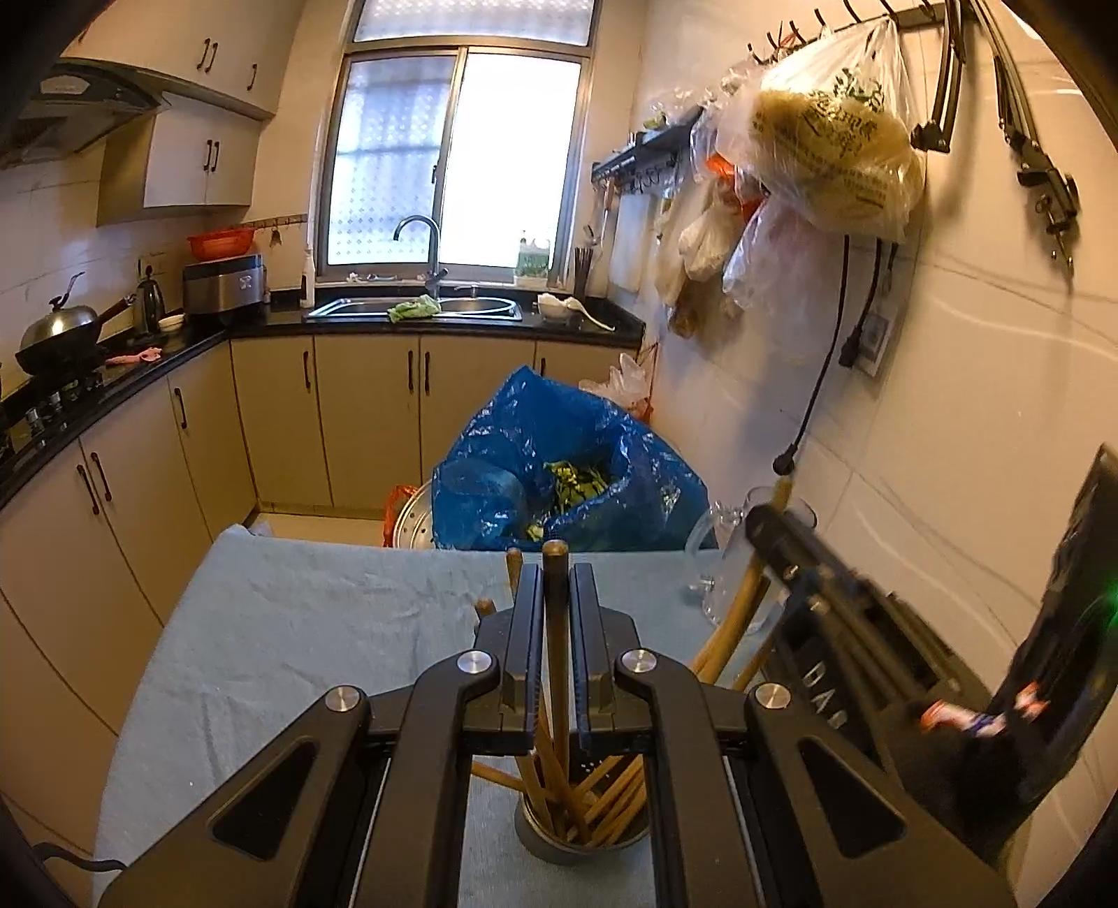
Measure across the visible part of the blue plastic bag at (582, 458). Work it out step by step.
True size ≈ 40.5 cm
Edges: (447, 458), (682, 459)
Size in pixels = sqrt((682 - 447)^2 + (459 - 458)^2) = 235 px
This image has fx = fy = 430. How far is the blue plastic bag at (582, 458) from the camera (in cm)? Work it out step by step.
Depth = focal length * true size / size in pixels = 430 * 40.5 / 235 = 74.1 cm
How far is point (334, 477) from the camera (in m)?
1.447
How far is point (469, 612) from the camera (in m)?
0.411
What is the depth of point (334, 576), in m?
0.415
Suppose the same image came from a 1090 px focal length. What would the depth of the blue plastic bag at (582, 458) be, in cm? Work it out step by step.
Depth = focal length * true size / size in pixels = 1090 * 40.5 / 235 = 187.9 cm
